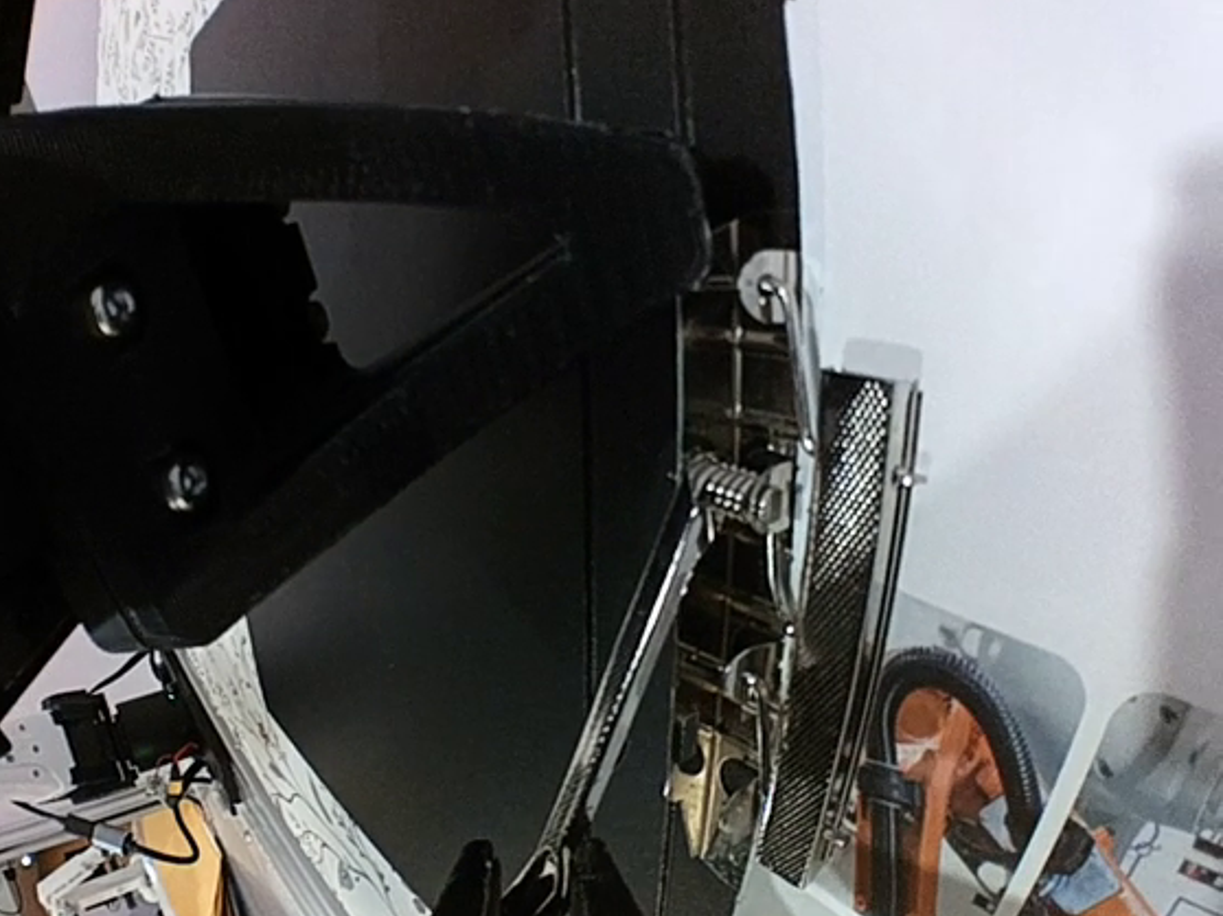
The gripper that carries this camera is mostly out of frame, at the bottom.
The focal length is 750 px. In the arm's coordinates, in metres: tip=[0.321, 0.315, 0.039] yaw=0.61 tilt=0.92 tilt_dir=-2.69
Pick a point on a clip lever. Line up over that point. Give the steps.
Clip lever: pixel (632, 665)
Where the gripper would land: (683, 780)
Error right in the image ~ -0.001 m
Error up in the image ~ 0.026 m
Image right, in the arm's axes = (cos(yaw), sin(yaw)) = (cos(0.61), sin(0.61)) = (0.820, 0.573)
Image up, in the arm's axes = (-sin(yaw), cos(yaw)) = (-0.573, 0.820)
Move = error right * image right + error up * image up = -0.001 * (0.820, 0.573) + 0.026 * (-0.573, 0.820) = (-0.016, 0.021) m
Goal = tip + move = (0.321, 0.315) + (-0.016, 0.021) = (0.305, 0.336) m
Length of the move = sqrt((-0.016)**2 + 0.021**2) = 0.026 m
Lined up before moving (within 0.02 m)? 0.026 >= 0.02, so no
